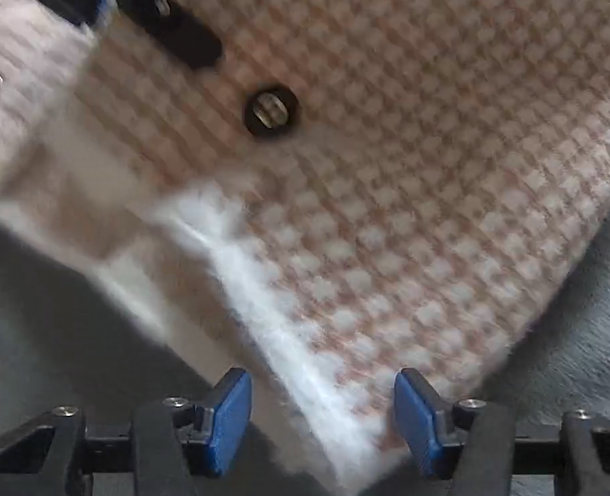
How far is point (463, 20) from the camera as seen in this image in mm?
195

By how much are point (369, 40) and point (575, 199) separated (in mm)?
108

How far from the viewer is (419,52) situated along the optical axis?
202 millimetres

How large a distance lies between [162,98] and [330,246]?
0.309 feet

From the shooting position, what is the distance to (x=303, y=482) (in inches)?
6.85

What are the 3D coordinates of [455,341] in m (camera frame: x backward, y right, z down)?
(-0.171, 0.054, 0.033)

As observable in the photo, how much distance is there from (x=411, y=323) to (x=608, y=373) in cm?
9.6

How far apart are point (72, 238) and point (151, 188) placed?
1.91 inches

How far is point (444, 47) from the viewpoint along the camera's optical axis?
0.201 metres

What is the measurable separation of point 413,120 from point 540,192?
6.2 centimetres

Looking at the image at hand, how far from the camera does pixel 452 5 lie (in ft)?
0.630

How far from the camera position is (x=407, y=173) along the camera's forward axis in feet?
0.665

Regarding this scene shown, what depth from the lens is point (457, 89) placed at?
0.672 feet

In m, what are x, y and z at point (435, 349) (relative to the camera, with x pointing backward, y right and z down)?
(-0.171, 0.046, 0.035)

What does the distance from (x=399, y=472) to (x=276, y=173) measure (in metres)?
0.127

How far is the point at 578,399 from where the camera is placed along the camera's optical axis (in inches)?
7.07

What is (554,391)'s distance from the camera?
0.183m

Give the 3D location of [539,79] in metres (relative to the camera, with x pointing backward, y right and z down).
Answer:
(-0.199, 0.104, -0.076)
